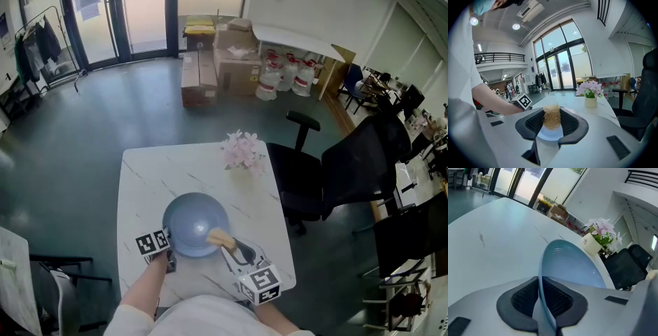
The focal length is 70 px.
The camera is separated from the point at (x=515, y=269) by 121 mm.
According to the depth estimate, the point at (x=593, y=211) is 2202 mm from the camera.
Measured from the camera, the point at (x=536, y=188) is 1683 mm away.
